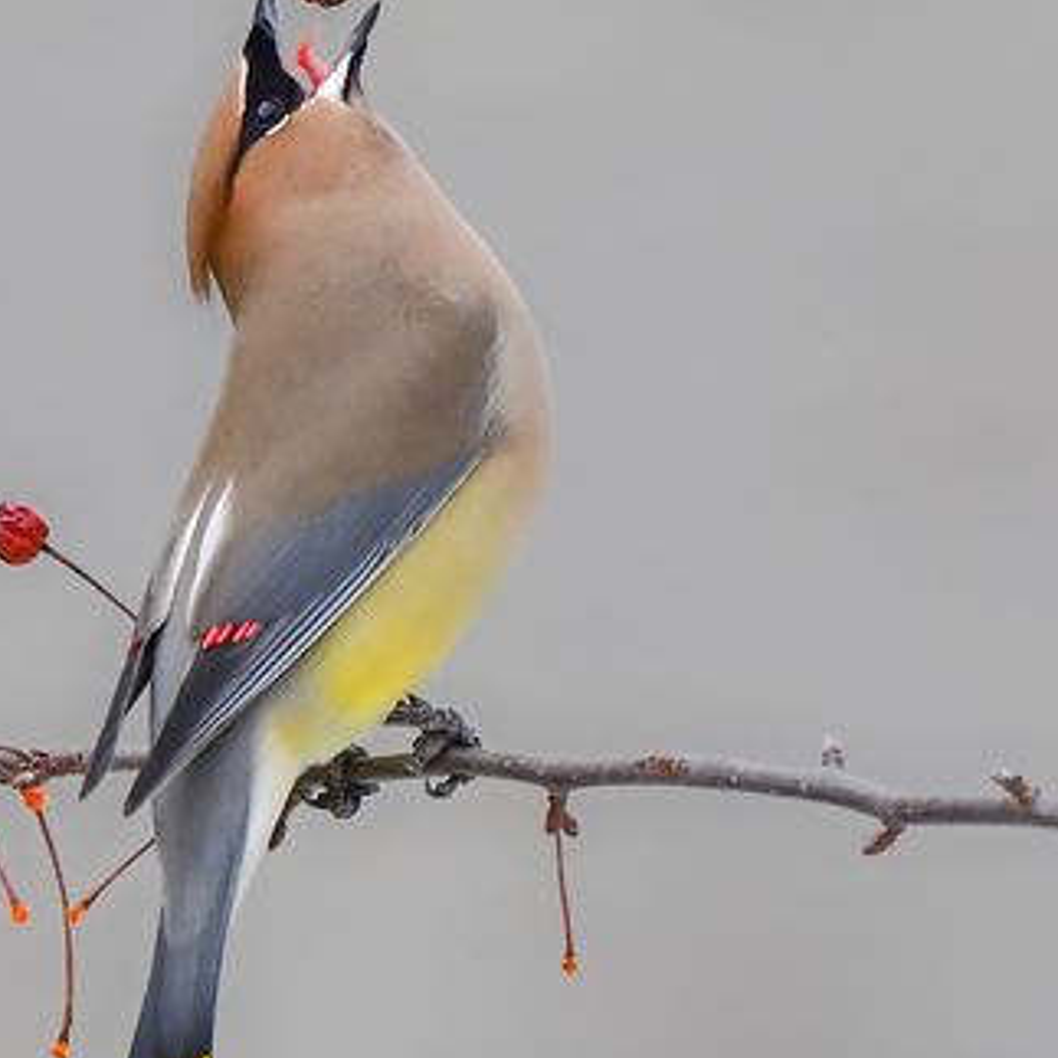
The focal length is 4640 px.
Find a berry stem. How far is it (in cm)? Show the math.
Position in the image: (67, 918)
Opposite edges: (11, 751), (70, 1053)
Span in the image = √((70 - 11)² + (1053 - 751)²) = 308 px
Real span ≈ 3.8 cm
Depth = focal length · real span / span in the image = 4640 · 3.8 / 308 = 57.2 cm
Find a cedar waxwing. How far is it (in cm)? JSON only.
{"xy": [312, 496], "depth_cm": 63.7}
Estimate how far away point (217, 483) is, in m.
0.636
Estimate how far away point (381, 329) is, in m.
0.654
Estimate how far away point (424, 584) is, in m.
0.653
